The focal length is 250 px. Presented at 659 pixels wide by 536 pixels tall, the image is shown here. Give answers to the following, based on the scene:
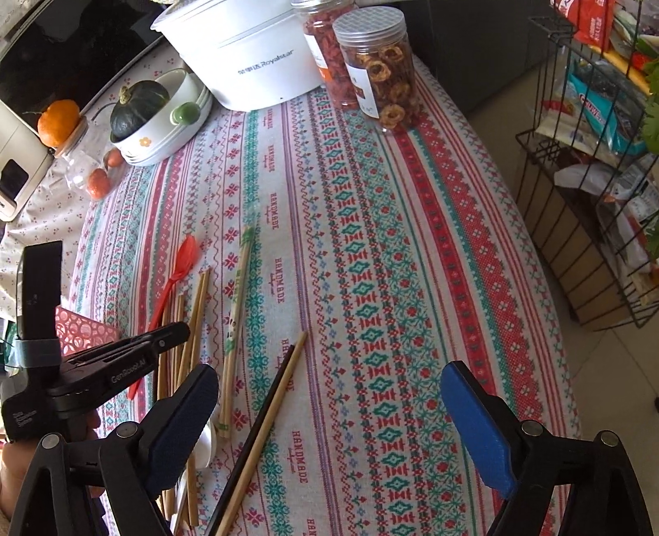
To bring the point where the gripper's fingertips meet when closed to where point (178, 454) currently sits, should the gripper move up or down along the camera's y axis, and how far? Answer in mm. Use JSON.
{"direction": "down", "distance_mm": 17}

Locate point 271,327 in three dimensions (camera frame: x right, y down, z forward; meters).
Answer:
(-0.048, 0.042, 0.238)

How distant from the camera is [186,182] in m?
0.34

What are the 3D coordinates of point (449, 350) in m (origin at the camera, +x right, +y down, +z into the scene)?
(0.082, 0.051, 0.189)

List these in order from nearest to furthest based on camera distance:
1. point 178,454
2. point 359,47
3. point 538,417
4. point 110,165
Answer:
point 178,454
point 538,417
point 359,47
point 110,165

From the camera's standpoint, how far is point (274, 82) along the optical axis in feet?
0.95

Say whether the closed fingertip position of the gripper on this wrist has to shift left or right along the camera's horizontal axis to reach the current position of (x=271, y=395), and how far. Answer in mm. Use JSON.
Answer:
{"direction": "left", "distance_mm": 47}

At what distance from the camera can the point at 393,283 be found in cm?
22.0

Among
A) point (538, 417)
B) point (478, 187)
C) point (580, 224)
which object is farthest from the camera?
point (580, 224)

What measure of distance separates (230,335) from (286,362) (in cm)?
5.8

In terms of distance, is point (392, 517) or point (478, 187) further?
point (478, 187)

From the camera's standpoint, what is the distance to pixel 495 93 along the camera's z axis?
575 mm

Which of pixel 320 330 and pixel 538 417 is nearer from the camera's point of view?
pixel 538 417

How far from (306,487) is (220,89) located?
1.412 feet

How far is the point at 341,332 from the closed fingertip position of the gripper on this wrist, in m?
0.09

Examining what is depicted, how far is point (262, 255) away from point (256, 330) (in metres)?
0.07

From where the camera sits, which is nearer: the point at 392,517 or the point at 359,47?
the point at 392,517

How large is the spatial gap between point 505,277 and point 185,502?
0.33 m

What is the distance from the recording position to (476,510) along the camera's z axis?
0.446 ft

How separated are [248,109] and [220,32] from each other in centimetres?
12.6

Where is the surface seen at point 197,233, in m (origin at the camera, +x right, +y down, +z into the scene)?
(-0.146, -0.047, 0.302)

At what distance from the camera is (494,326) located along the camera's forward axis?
0.18 m

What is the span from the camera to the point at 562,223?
317 mm

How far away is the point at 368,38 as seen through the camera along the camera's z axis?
0.17m

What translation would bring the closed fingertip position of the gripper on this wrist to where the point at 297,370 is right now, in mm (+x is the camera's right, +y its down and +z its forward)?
(-26, 36, 89)

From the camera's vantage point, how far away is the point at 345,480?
17.5cm
